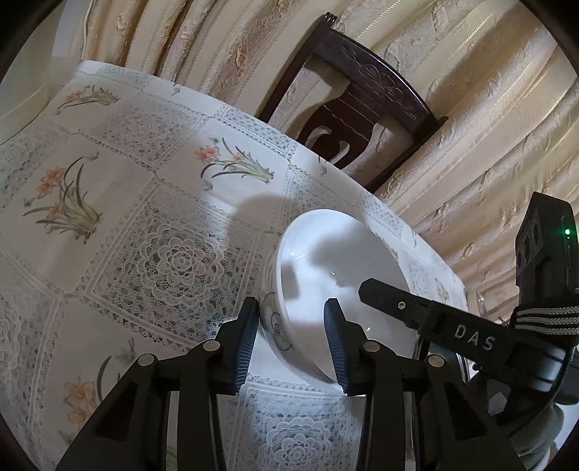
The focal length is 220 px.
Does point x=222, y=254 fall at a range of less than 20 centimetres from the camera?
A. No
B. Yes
B
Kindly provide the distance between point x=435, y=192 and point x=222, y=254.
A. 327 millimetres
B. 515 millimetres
B
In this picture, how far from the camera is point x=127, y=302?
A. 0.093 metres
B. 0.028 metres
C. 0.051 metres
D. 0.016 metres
A
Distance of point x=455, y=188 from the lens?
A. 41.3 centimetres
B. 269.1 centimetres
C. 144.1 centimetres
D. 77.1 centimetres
A
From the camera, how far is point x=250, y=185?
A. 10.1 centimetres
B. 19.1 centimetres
B
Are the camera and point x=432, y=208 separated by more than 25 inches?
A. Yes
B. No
B
